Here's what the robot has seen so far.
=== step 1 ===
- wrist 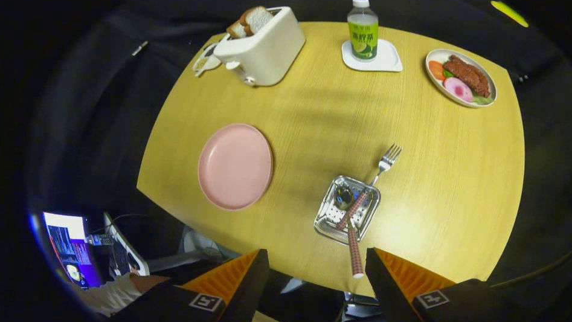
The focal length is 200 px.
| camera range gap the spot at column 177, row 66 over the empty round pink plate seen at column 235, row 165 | 44.5 centimeters. |
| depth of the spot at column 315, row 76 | 43.7 centimeters. |
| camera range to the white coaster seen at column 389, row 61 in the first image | 36.7 centimeters. |
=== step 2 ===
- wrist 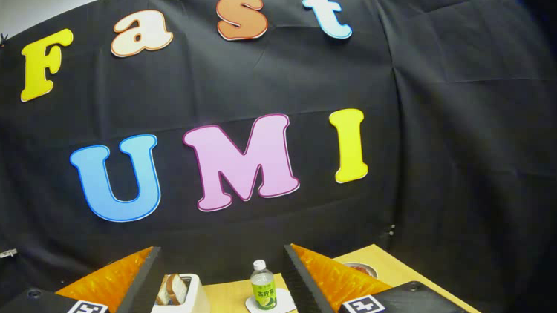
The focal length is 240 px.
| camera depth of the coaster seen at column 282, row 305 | 58.2 centimeters. |
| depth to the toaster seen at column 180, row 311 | 40.9 centimeters. |
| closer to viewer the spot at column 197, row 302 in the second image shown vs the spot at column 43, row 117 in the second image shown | The spot at column 197, row 302 in the second image shown. |
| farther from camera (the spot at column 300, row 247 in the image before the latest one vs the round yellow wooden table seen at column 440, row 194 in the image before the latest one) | The spot at column 300, row 247 in the image before the latest one. |
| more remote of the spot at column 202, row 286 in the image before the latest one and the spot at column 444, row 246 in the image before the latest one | The spot at column 444, row 246 in the image before the latest one. |
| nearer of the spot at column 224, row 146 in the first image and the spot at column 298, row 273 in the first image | The spot at column 298, row 273 in the first image. |
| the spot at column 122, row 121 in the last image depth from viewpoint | 69.0 centimeters. |
